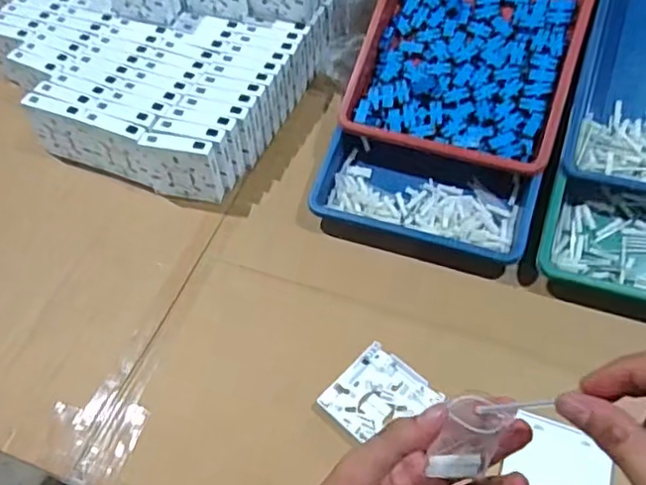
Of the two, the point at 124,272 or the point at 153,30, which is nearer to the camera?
the point at 124,272

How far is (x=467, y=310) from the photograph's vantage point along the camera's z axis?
0.643m

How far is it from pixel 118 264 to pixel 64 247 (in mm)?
80

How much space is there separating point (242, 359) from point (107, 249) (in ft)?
0.747

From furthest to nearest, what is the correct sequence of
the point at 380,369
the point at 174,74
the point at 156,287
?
1. the point at 174,74
2. the point at 156,287
3. the point at 380,369

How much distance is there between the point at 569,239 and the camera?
652 mm

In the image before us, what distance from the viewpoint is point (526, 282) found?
644 millimetres

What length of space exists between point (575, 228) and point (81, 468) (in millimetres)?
551

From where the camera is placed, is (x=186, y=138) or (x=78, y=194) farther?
(x=78, y=194)

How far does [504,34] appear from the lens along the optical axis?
71.4cm

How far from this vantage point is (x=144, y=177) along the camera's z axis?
0.727 metres

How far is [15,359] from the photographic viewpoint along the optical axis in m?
0.612

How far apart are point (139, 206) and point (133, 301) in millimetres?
140

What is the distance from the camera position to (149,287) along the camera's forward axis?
0.669 meters

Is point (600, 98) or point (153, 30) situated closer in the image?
point (600, 98)

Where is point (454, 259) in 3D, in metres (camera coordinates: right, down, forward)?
(0.142, 0.018, 0.664)

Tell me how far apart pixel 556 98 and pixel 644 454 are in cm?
48.5

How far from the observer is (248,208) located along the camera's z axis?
2.385 feet

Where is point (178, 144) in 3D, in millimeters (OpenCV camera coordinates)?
(-165, -112, 680)

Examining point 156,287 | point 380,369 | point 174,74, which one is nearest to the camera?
point 380,369

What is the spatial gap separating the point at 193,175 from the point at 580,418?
52.3cm

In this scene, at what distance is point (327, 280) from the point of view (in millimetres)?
673

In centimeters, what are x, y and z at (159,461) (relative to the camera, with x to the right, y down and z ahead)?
(-15.1, 20.1, 54.5)
